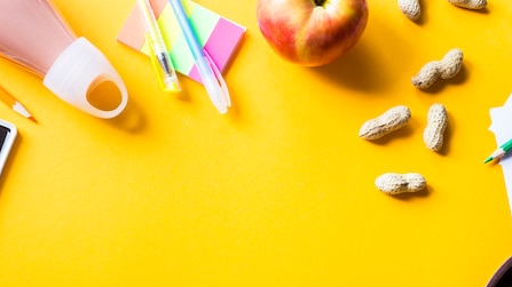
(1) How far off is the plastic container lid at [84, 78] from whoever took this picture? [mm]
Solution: About 770 millimetres.
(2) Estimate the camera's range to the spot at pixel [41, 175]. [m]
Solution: About 0.793 metres.
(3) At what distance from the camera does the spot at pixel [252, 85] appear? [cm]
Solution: About 79.0 centimetres.
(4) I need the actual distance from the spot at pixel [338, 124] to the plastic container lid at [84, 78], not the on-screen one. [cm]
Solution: About 18.5 centimetres.
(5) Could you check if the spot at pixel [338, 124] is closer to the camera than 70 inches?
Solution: Yes.
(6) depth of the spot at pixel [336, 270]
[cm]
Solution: About 78.4 centimetres.
